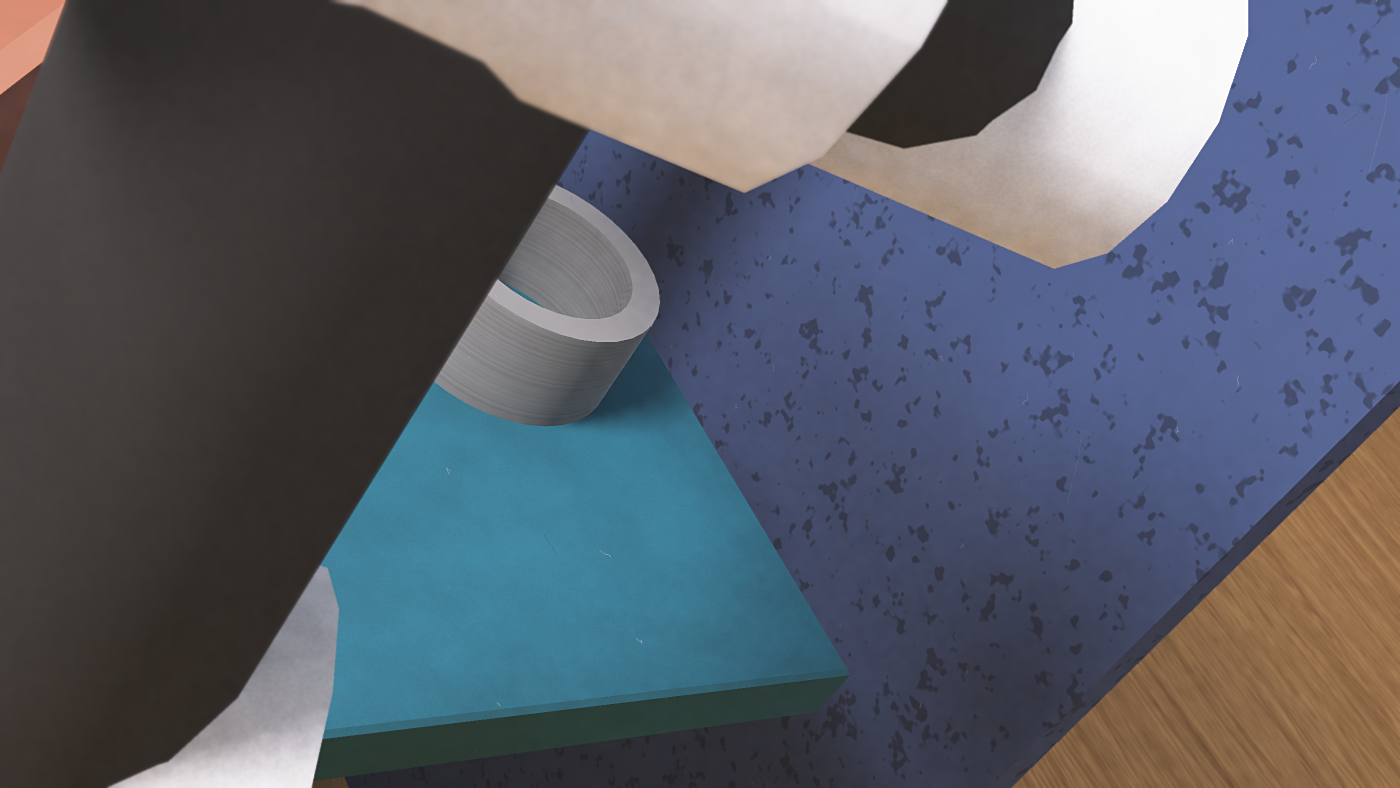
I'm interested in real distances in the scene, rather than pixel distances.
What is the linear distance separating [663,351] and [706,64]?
2.747ft

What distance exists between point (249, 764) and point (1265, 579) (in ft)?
6.74

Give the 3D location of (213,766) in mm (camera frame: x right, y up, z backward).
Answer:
(-94, -72, -354)

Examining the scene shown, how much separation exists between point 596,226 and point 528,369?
0.286ft

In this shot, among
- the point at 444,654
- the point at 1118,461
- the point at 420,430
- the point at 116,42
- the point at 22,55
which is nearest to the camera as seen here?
the point at 116,42

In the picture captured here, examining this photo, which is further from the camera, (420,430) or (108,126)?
(420,430)

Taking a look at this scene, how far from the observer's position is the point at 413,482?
668 mm

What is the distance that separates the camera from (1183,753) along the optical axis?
1.89m

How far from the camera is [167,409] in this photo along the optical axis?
0.28 m

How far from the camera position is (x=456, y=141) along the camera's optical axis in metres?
0.25

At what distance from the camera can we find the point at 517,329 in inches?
27.32

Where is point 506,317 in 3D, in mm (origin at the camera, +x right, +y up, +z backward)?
(-73, 29, -692)

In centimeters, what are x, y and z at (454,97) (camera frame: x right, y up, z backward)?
(-3.2, 3.9, -24.1)

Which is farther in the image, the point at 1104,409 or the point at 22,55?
the point at 1104,409

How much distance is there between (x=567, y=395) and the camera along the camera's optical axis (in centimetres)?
72.2

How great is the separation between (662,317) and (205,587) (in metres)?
0.77

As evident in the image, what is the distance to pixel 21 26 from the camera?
0.74 m

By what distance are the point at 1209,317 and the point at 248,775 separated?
542 mm

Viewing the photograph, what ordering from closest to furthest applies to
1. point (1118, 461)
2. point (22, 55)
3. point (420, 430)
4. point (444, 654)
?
point (22, 55) → point (444, 654) → point (420, 430) → point (1118, 461)

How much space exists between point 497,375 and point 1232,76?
34.5 cm

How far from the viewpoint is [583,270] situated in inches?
30.44

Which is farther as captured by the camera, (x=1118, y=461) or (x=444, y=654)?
(x=1118, y=461)

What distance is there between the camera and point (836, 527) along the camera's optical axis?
3.140 ft
